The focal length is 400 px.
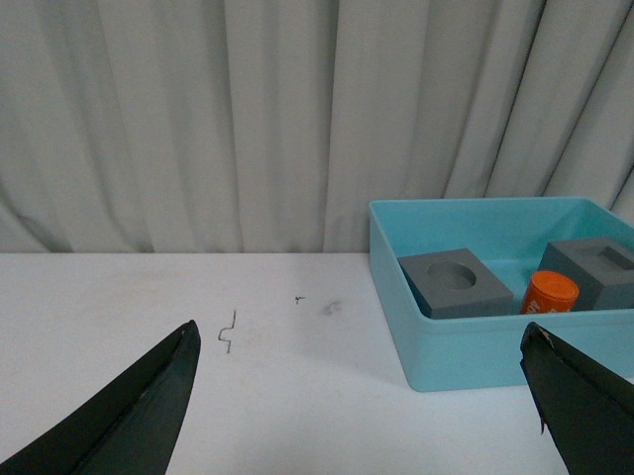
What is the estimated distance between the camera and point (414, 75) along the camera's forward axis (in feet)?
1.486

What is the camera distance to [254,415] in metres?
0.369

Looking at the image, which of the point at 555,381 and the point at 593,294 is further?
the point at 593,294

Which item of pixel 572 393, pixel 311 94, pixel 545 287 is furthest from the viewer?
pixel 311 94

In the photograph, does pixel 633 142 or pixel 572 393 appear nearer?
pixel 572 393

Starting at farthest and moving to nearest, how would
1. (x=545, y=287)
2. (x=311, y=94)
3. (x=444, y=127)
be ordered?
(x=444, y=127), (x=311, y=94), (x=545, y=287)

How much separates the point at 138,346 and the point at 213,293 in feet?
0.374

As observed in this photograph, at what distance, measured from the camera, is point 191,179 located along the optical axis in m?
0.523

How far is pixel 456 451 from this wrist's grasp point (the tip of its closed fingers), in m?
0.308

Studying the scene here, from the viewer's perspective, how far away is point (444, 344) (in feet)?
1.138

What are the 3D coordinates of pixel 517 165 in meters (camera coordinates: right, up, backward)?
(0.268, 0.104, -0.525)

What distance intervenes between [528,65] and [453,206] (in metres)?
0.186

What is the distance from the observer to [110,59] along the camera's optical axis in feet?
1.408

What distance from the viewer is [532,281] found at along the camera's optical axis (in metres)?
0.409

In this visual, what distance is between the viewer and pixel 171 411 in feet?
0.279

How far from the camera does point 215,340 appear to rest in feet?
1.470

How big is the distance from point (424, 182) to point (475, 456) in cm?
34.2

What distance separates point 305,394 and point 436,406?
12.7cm

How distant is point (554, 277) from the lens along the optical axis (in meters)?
0.411

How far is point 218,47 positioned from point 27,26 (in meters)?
0.193

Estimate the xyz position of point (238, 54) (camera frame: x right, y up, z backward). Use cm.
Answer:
(-8.5, 20.5, -42.8)

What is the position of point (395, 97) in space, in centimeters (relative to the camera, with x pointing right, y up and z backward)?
(9.3, 17.2, -46.3)

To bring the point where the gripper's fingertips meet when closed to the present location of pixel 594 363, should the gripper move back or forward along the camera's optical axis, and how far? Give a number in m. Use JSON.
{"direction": "back", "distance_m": 0.019}

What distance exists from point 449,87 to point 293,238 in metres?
0.291

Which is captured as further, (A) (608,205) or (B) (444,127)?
(A) (608,205)

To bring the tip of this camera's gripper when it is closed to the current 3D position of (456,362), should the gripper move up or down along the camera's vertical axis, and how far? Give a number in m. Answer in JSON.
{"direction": "down", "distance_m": 0.089}

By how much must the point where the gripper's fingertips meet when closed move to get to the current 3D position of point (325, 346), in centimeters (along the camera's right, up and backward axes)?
(0.1, -9.4, -34.1)
